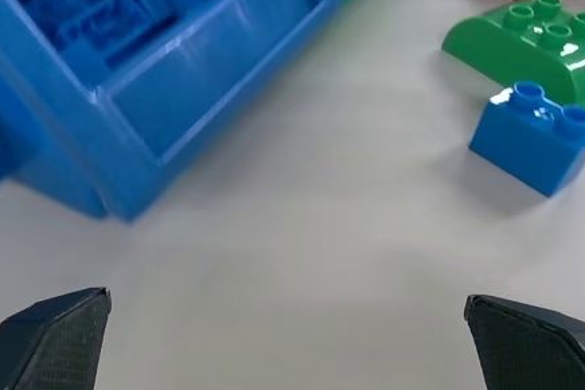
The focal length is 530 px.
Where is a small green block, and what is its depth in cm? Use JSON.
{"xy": [527, 39], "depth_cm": 18.8}
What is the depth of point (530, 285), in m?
0.147
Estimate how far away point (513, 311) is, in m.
0.087
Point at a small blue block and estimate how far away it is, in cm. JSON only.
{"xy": [539, 140], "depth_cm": 15.8}
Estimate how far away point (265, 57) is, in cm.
16.0
